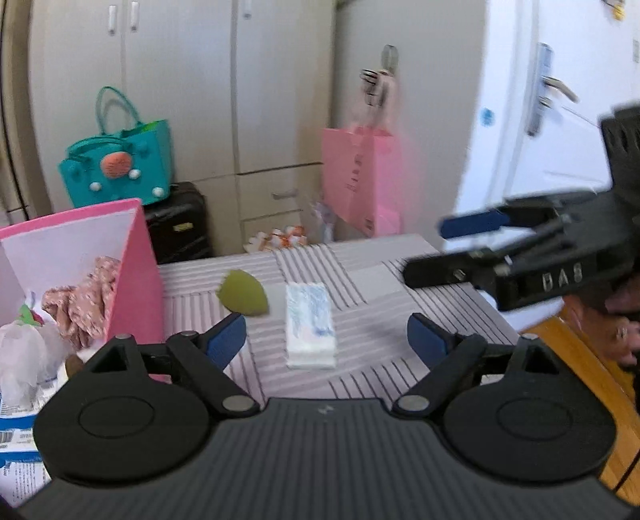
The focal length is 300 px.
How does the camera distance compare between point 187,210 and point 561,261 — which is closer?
point 561,261

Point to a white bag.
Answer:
(24, 351)

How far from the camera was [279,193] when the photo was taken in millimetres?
1112

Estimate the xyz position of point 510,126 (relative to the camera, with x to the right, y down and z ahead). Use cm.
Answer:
(38.5, -25.0, 49.1)

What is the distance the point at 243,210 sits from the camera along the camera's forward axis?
1.077 metres

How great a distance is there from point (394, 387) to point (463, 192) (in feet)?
1.496

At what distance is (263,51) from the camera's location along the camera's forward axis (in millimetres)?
794

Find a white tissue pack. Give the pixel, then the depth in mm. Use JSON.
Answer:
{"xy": [310, 324], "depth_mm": 256}

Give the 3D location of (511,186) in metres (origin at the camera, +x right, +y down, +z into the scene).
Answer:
(0.430, -0.139, 0.578)

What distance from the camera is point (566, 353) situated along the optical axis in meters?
0.931

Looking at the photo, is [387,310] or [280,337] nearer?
[280,337]

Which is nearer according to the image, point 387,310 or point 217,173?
point 387,310

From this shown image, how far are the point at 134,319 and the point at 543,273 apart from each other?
22.7 centimetres

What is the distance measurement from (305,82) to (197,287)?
0.866 meters

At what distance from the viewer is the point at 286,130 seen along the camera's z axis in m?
0.985

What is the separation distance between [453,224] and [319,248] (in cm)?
20.5

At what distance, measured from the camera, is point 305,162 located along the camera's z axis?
1.091 m

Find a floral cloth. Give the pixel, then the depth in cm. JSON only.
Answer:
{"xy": [84, 300], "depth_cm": 16.2}

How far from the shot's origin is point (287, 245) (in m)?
1.133

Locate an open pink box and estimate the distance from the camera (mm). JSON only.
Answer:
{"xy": [131, 271], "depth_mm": 182}

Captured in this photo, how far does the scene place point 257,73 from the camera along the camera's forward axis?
32.69 inches
